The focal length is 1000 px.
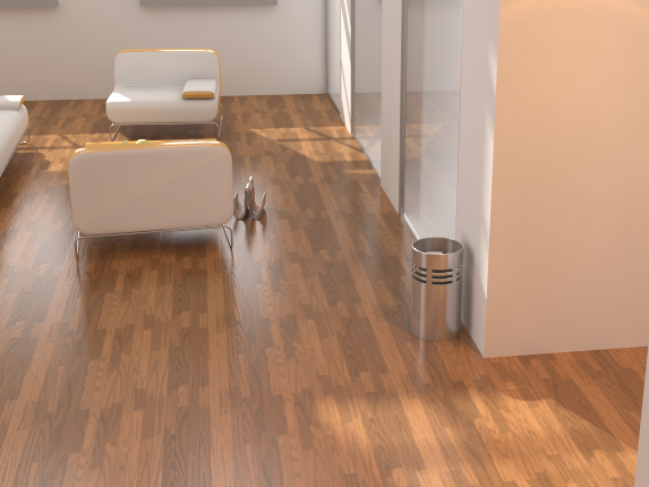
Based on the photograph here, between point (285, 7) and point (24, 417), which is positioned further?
point (285, 7)

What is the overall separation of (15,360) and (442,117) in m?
2.45

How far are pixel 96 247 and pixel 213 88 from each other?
9.18ft

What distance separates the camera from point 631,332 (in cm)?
472

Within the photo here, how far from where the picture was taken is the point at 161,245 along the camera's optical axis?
617cm

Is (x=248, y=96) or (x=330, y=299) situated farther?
(x=248, y=96)

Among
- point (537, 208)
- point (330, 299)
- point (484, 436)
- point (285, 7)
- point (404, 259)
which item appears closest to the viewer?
point (484, 436)

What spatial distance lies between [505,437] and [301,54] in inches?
272

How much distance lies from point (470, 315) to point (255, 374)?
1094 millimetres

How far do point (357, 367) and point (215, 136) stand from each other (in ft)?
14.8

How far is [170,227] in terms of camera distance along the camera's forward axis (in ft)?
19.4

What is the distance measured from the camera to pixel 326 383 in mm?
4470

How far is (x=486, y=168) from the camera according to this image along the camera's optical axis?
4456 millimetres

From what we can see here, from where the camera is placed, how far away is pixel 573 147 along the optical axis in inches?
172

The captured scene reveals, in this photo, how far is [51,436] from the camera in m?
4.10

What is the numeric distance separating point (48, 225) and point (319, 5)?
4.62 metres

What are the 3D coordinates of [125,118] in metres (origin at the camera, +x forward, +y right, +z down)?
(8.45, -1.65, -1.04)

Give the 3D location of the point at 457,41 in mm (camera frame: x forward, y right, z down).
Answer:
(4941, 660, -1008)

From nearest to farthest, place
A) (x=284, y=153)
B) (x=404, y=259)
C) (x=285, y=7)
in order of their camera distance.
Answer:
1. (x=404, y=259)
2. (x=284, y=153)
3. (x=285, y=7)

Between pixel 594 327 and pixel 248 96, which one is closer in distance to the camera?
pixel 594 327

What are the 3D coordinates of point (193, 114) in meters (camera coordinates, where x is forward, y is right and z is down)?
(8.48, -1.10, -1.08)

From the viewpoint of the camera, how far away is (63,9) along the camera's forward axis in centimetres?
989

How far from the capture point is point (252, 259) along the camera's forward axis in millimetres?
5914
